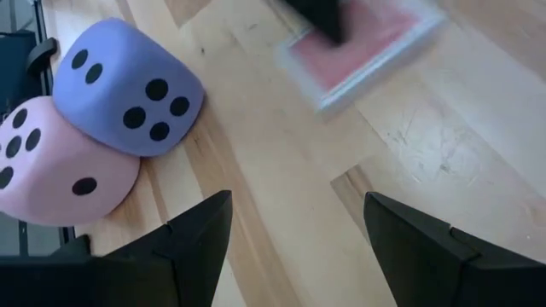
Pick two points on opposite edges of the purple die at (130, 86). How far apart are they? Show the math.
Actual size: about 7.9 cm
Opposite edges: (93, 137), (160, 47)
Size in pixels = sqrt((160 - 93)^2 + (137 - 47)^2) = 112 px
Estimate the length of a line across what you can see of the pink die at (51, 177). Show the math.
Actual size: about 7.4 cm
Opposite edges: (22, 219), (82, 133)
Size in pixels = sqrt((82 - 22)^2 + (219 - 133)^2) = 105 px
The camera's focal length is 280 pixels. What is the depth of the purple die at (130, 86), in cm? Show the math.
Depth = focal length * actual size / size in pixels = 280 * 7.9 / 112 = 19.8 cm
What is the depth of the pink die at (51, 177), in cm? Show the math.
Depth = focal length * actual size / size in pixels = 280 * 7.4 / 105 = 19.7 cm
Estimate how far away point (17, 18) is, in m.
0.460
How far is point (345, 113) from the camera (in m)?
0.194
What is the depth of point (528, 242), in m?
0.137
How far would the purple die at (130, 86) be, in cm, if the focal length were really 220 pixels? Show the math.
Depth = focal length * actual size / size in pixels = 220 * 7.9 / 112 = 15.5 cm
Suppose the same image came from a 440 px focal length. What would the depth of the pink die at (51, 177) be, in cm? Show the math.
Depth = focal length * actual size / size in pixels = 440 * 7.4 / 105 = 31.0 cm
